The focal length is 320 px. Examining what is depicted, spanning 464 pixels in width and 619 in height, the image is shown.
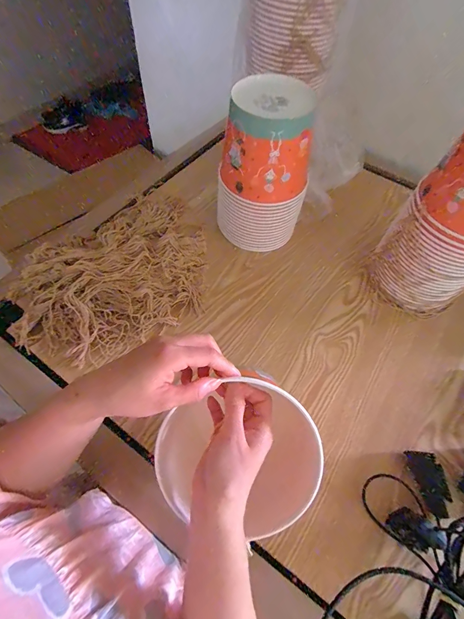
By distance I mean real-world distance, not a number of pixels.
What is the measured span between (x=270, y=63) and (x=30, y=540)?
743mm

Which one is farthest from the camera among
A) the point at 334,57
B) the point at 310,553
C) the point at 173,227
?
the point at 334,57

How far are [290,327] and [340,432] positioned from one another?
0.182 meters

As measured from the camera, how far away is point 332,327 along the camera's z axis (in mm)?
558

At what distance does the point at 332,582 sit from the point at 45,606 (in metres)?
0.314

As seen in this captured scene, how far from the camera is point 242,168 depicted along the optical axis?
1.639ft

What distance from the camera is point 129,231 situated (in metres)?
0.573

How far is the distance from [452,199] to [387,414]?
1.051ft

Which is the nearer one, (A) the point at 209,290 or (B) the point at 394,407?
(B) the point at 394,407

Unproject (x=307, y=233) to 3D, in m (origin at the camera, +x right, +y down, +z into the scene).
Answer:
(0.160, -0.160, 0.666)

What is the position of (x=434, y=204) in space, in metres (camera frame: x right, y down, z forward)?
(0.286, -0.148, 0.447)

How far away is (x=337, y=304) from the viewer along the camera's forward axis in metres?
0.582

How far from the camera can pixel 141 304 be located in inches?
21.03

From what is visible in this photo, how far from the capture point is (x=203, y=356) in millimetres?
290

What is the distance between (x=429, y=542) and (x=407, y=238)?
0.417 m

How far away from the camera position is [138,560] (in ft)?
1.137

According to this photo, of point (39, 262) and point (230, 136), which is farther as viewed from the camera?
point (39, 262)

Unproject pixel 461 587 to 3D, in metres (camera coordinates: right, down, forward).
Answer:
(0.259, 0.315, 0.358)

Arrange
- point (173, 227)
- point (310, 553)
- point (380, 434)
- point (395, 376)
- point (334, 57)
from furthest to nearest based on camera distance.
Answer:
point (334, 57) → point (173, 227) → point (395, 376) → point (380, 434) → point (310, 553)

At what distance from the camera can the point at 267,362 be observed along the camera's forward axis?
518 millimetres

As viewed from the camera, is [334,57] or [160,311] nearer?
[160,311]

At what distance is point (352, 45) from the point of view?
68.8 cm

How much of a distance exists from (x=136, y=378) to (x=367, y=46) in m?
0.834
